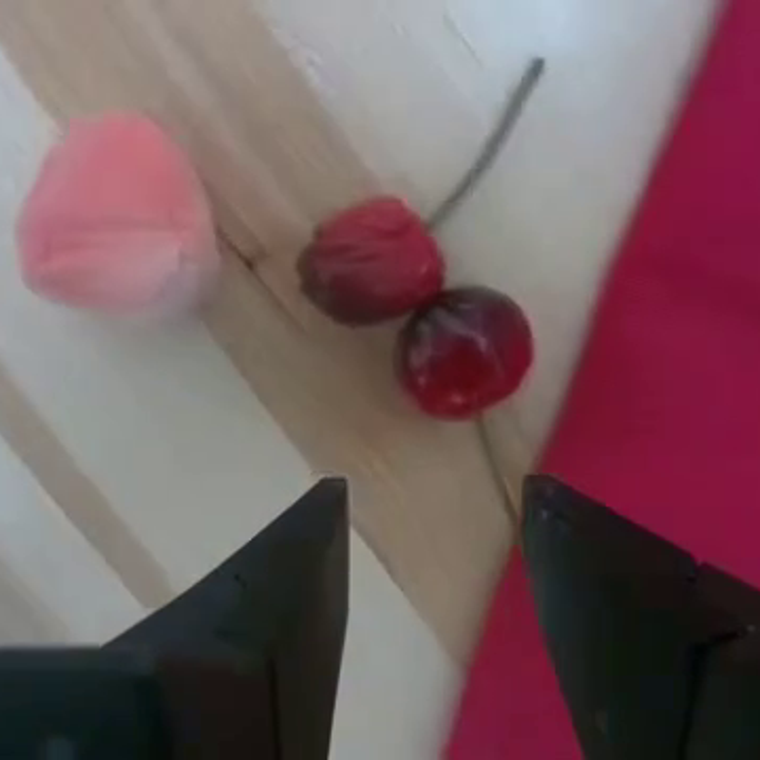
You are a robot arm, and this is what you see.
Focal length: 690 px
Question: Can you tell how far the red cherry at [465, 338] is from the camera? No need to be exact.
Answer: 11 centimetres

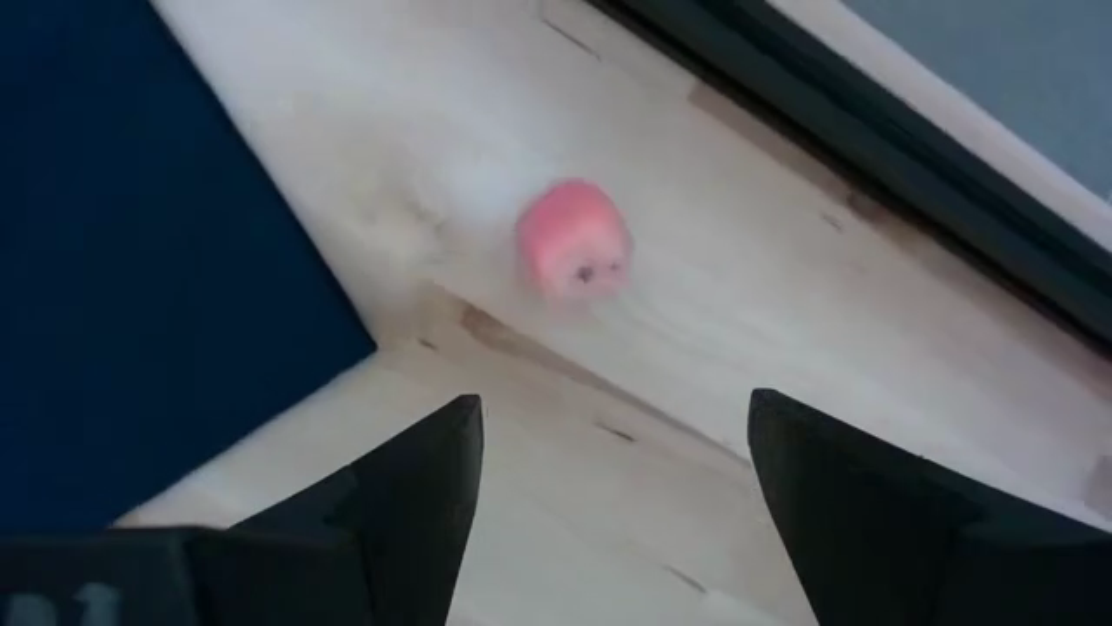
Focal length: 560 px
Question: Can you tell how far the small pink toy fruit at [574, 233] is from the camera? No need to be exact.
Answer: 14 centimetres

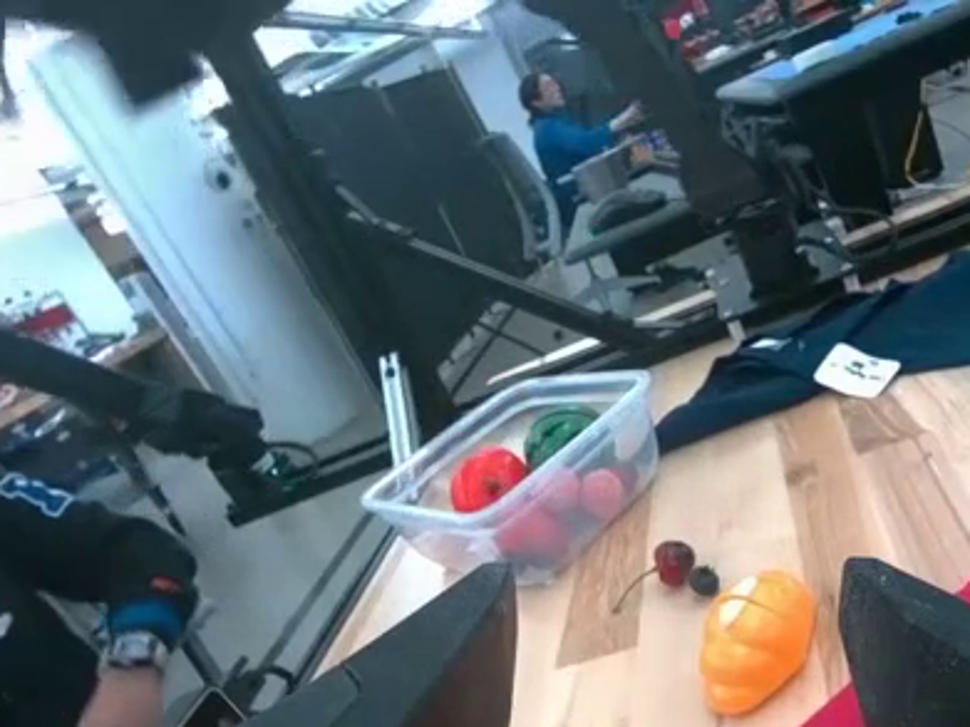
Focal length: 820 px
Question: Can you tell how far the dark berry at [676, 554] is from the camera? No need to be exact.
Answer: 42 centimetres

